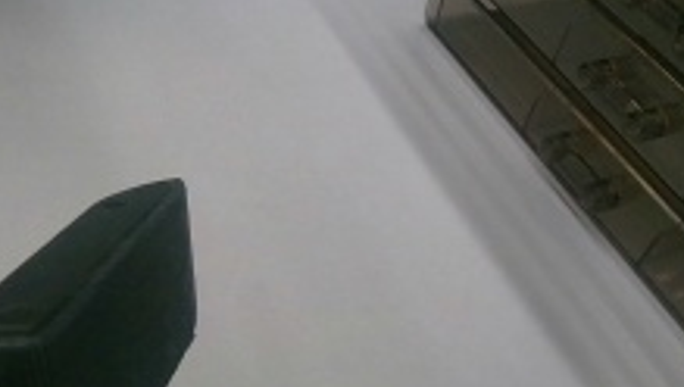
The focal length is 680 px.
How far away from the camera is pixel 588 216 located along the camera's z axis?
0.250 m

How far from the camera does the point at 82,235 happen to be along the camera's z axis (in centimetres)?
7.9

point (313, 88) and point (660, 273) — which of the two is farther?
point (313, 88)

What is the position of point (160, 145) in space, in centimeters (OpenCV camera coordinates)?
(-6.4, -1.7, 24.7)

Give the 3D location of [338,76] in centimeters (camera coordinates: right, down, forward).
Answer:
(-0.1, -5.0, 28.7)

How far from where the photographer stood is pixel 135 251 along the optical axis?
7.8 cm

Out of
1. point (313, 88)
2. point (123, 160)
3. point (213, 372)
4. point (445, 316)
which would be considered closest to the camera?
point (213, 372)

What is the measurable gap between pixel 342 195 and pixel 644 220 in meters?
0.105

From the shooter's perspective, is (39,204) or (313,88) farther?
(313,88)

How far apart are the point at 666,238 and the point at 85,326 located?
200mm

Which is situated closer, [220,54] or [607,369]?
[607,369]

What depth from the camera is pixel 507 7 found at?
0.866 ft

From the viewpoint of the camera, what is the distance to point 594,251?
242 millimetres

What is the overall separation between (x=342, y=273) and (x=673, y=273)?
0.360 feet

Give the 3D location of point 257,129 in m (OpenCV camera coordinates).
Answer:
(-0.031, -0.024, 0.259)

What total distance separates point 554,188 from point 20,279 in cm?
22.1

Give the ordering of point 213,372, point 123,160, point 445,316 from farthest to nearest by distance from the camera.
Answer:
1. point 123,160
2. point 445,316
3. point 213,372

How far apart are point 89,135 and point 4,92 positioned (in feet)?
0.126

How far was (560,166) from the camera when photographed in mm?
255

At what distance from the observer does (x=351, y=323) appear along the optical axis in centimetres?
21.0

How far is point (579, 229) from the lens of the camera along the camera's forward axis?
0.248 metres

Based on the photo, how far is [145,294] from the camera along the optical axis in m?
0.081

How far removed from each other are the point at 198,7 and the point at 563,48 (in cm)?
16.1
